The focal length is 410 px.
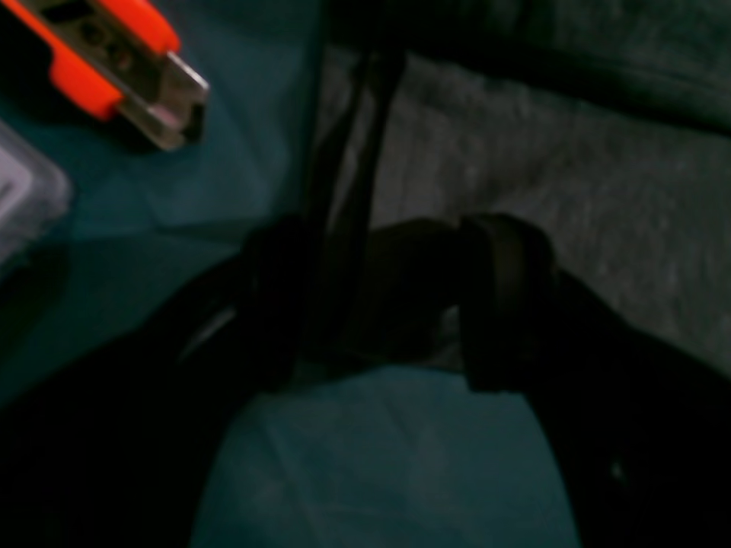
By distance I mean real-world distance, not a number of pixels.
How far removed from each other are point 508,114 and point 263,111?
0.213 ft

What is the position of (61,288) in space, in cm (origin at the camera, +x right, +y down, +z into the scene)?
(-7.5, 0.4, 10.8)

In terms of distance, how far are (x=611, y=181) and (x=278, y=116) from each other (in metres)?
0.10

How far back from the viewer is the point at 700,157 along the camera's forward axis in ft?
0.39

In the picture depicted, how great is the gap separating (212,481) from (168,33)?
115 millimetres

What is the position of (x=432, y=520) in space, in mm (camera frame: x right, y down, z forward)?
(21, 76, 125)

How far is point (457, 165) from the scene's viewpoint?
11.2 cm

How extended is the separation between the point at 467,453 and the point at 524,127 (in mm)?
97

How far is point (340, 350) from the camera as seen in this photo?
0.369 feet

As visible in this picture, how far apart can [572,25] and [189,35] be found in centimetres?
9.9

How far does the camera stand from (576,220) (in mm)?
117

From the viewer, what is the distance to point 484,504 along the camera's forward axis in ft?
0.41

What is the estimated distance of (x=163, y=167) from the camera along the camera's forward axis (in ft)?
0.35

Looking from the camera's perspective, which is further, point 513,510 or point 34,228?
point 513,510

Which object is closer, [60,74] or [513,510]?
[60,74]

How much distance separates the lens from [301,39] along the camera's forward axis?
105 millimetres

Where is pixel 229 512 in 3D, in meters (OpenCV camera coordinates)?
(-0.038, 0.068, 0.119)

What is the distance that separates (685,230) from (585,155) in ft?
0.14

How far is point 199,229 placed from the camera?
4.27 inches

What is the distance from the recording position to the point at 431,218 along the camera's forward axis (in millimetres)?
111
